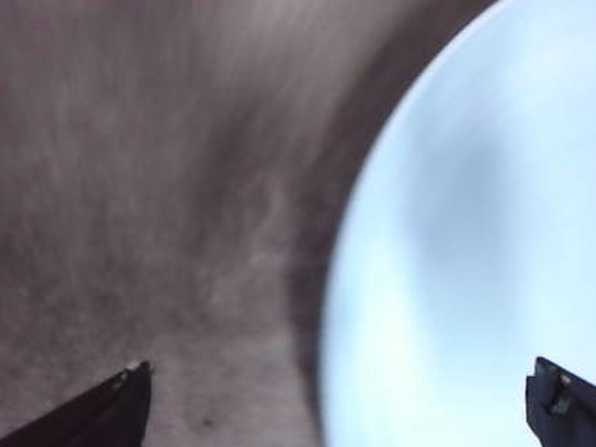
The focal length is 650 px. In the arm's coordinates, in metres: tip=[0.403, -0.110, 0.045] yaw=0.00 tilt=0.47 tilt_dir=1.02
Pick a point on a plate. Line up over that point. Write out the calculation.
Plate: pixel (570, 198)
Where the gripper would land: (309, 364)
Error right in the picture ≈ 0.070 m
Error up in the picture ≈ 0.042 m
Picture right, in the arm's axes = (cos(yaw), sin(yaw)) = (cos(0.00), sin(0.00)) = (1.000, 0.000)
Picture up, in the arm's axes = (-sin(yaw), cos(yaw)) = (0.000, 1.000)
Move = error right * picture right + error up * picture up = 0.070 * (1.000, 0.000) + 0.042 * (0.000, 1.000) = (0.070, 0.042) m
Goal = tip + move = (0.403, -0.110) + (0.070, 0.042) = (0.473, -0.068) m
Distance to move = sqrt(0.070^2 + 0.042^2) = 0.082 m
Lined up before moving (within 0.02 m)? 0.082 >= 0.02, so no
